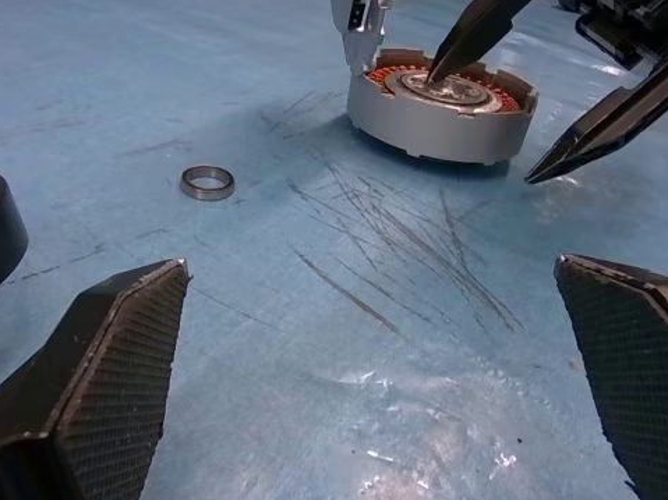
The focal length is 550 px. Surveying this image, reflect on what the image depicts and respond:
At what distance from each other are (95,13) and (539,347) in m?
0.372

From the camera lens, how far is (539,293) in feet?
0.628

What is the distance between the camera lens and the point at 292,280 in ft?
0.575

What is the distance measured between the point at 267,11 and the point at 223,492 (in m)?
0.433

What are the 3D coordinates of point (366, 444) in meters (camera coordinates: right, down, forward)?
(0.008, 0.046, 0.131)

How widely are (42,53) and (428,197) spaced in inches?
9.11

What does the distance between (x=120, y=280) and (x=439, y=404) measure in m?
0.092

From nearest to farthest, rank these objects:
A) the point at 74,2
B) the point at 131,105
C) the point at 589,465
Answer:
the point at 589,465 → the point at 131,105 → the point at 74,2

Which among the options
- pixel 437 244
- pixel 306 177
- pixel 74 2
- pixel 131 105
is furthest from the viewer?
pixel 74 2

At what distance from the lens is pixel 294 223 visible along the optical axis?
0.202 m

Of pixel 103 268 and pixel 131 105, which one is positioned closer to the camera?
pixel 103 268

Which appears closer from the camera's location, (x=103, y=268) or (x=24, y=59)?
(x=103, y=268)

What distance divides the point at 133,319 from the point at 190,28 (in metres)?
0.356

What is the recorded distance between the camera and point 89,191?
0.647 ft

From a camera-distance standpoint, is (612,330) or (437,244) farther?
(437,244)

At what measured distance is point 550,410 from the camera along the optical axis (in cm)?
14.8

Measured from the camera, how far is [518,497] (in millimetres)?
125

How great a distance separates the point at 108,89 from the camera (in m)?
0.274

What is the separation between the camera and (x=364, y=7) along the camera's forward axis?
0.692 feet

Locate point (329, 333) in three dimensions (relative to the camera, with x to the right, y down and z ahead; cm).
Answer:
(-0.1, 2.4, 15.9)

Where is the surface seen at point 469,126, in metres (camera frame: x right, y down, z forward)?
(0.059, -0.054, 0.238)

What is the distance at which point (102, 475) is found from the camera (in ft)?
0.224

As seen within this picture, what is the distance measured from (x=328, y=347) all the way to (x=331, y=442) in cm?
3.0
